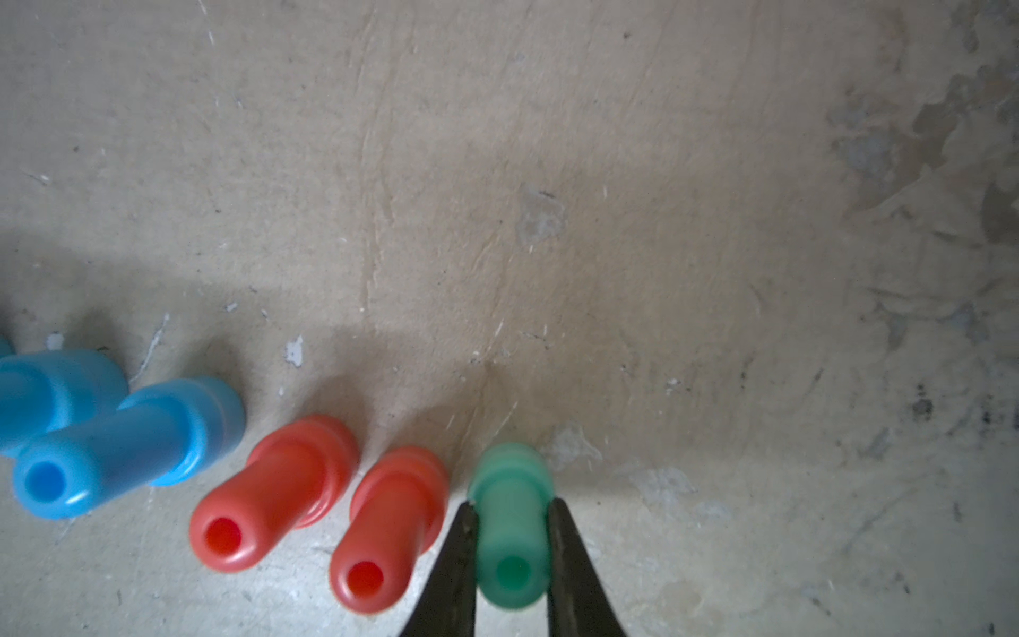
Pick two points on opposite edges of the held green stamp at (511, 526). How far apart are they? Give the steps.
True span ≈ 1.6 cm
Edge pixels: (478, 530), (547, 522)
Span in pixels = √((547 − 478)² + (530 − 522)²) = 69 px
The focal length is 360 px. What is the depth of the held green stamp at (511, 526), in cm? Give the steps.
Distance = focal length × true span ÷ span in pixels = 360 × 1.6 ÷ 69 = 8.3 cm
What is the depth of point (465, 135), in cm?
11.2
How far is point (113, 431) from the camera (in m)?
0.08
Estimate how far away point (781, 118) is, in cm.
11.6
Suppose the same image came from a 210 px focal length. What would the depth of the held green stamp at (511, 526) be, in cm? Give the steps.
Distance = focal length × true span ÷ span in pixels = 210 × 1.6 ÷ 69 = 4.9 cm
